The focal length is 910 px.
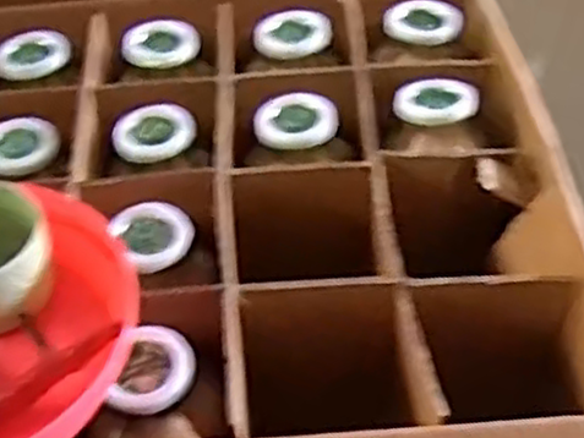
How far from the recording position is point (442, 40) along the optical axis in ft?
2.71

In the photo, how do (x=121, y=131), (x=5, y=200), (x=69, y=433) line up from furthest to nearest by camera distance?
(x=121, y=131) → (x=5, y=200) → (x=69, y=433)

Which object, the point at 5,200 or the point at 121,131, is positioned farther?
the point at 121,131

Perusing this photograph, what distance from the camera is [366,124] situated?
2.472 feet

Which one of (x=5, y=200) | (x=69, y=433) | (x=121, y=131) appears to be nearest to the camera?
(x=69, y=433)

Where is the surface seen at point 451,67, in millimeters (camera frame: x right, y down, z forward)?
(135, -128, 789)

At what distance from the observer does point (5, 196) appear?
619mm

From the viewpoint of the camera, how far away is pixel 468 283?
2.039 feet

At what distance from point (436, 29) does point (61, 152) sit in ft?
1.14

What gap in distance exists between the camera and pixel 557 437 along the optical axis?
530 mm

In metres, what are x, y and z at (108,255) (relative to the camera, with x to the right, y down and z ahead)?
(-0.117, 0.023, 0.572)

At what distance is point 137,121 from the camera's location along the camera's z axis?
740 millimetres

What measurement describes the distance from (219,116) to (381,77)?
0.14 meters

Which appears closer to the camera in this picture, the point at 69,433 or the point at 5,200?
the point at 69,433

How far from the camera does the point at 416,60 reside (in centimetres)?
82.2

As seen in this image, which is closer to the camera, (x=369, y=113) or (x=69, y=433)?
(x=69, y=433)

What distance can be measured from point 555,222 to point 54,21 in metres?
0.51

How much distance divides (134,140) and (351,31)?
0.727ft

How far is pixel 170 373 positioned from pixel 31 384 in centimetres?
8.6

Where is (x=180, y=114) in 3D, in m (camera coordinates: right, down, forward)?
(-0.091, -0.085, 0.737)

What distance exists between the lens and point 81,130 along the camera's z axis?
2.421ft

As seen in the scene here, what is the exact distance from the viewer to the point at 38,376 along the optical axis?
0.53 meters

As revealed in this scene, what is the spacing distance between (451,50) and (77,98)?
0.34 metres
